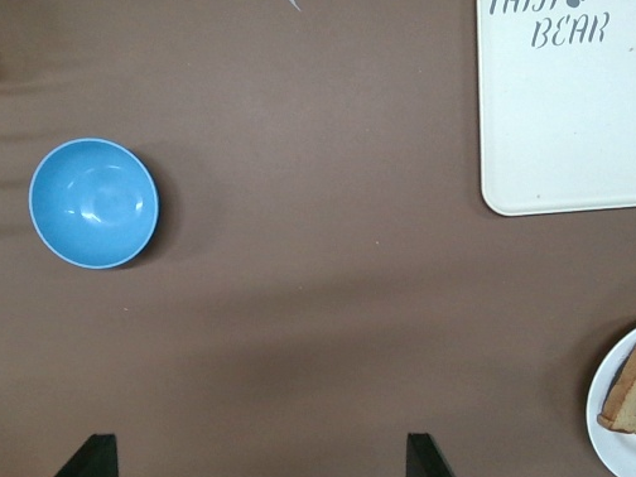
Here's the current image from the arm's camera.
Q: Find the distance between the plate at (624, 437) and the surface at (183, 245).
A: 55.9 centimeters
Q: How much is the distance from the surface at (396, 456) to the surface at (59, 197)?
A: 49.2 centimeters
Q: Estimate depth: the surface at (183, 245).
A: 55.5 centimeters
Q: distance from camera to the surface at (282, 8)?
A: 53.5 centimeters
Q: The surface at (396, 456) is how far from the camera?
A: 58.6 centimeters
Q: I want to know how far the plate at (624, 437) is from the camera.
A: 57.5 centimeters
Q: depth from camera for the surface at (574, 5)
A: 54.4 centimeters
